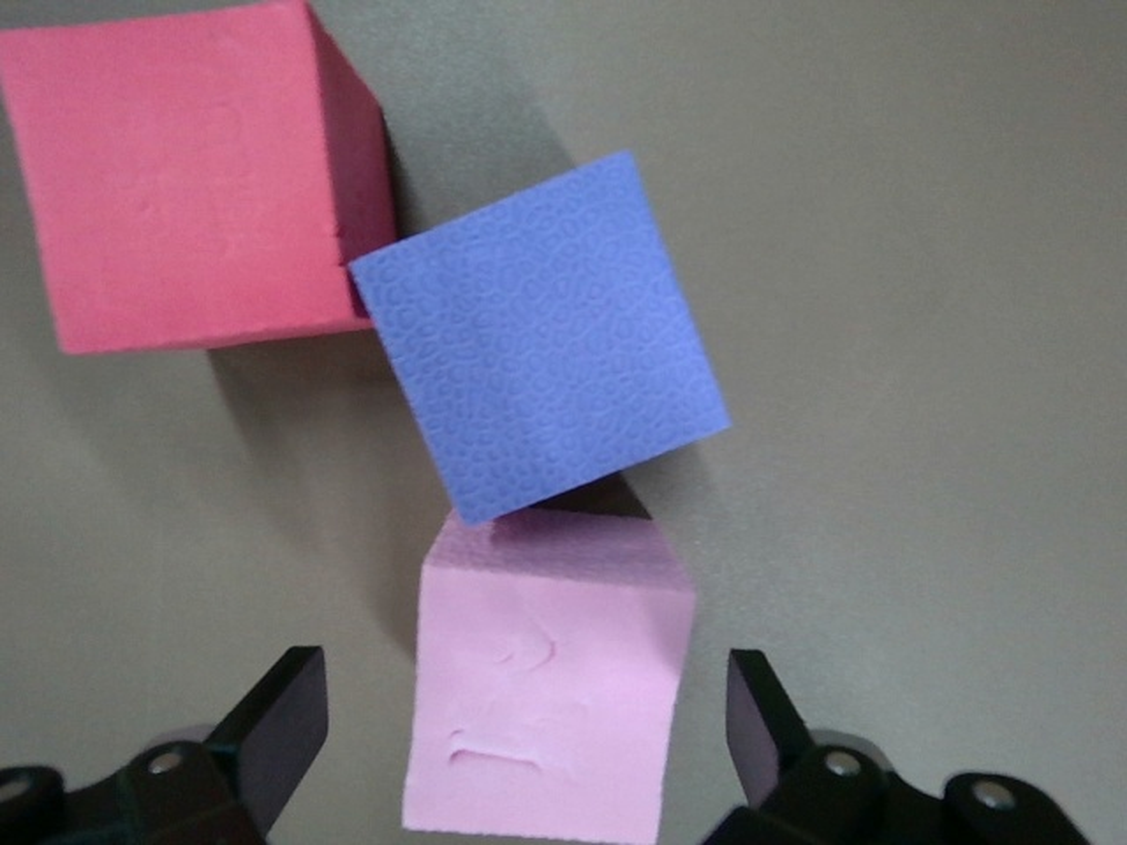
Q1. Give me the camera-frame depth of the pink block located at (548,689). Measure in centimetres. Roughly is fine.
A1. I'd say 15 cm.

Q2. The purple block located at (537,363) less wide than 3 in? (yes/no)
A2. Yes

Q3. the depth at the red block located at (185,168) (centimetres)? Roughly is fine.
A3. About 13 cm.

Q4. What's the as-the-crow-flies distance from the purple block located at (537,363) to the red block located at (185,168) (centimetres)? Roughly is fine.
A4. 8 cm

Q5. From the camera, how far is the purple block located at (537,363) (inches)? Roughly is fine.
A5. Estimated at 6 in.

